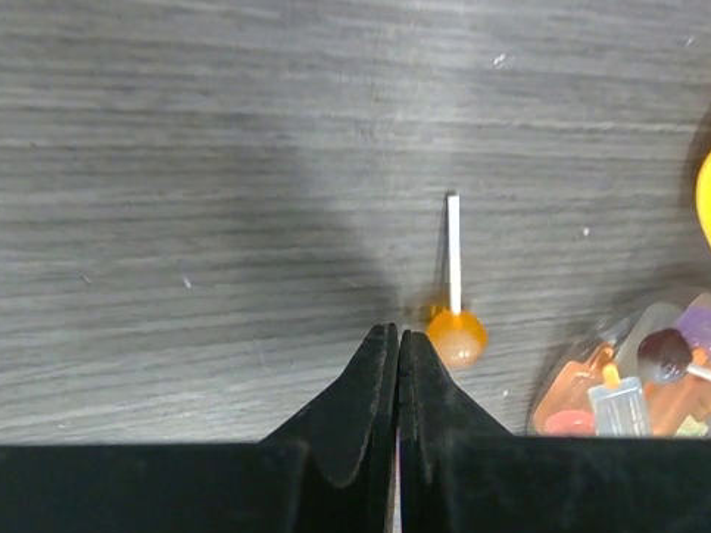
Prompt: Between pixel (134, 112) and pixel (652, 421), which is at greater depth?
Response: Pixel (652, 421)

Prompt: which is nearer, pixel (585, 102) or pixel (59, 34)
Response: Pixel (59, 34)

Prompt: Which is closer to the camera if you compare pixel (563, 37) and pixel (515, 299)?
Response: Pixel (563, 37)

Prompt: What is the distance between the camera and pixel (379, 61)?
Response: 12.0 cm

